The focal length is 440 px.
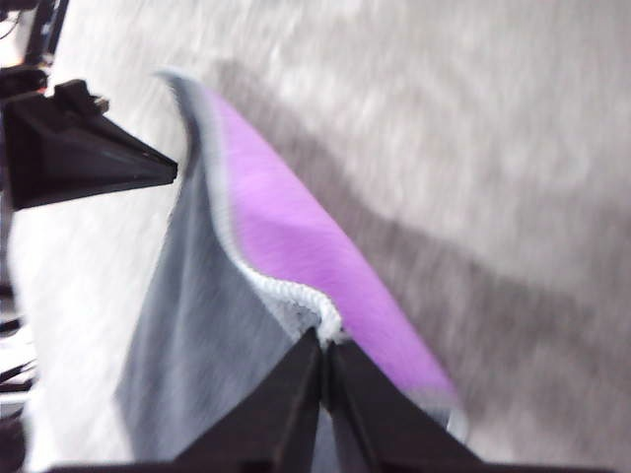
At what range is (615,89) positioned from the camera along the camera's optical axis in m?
0.115

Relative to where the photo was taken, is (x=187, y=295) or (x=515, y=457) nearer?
(x=515, y=457)

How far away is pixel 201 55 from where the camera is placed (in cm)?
30.4

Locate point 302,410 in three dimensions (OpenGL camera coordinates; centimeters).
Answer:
(-0.4, -3.3, -8.4)

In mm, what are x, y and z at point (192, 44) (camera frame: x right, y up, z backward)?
(-93, 135, -319)

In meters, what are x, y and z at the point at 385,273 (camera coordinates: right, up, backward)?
(0.022, -0.014, -0.159)

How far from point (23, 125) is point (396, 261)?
0.172m

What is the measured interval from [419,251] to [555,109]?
0.190 ft

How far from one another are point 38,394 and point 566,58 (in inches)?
21.64

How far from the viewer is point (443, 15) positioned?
160 millimetres

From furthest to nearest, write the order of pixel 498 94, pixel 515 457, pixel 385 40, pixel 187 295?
1. pixel 187 295
2. pixel 385 40
3. pixel 498 94
4. pixel 515 457

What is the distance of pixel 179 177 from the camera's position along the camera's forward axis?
29.7cm

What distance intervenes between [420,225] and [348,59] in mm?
86

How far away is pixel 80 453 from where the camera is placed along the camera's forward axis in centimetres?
35.5

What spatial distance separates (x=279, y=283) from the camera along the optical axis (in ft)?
0.477

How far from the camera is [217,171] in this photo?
0.196 meters

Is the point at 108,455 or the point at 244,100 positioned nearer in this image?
the point at 244,100

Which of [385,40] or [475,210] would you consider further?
[385,40]

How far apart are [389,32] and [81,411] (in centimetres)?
37.1

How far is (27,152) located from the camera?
7.94 inches

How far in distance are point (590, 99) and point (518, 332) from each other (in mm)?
66

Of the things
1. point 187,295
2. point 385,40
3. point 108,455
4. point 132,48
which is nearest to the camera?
point 385,40

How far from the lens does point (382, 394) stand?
0.086 metres
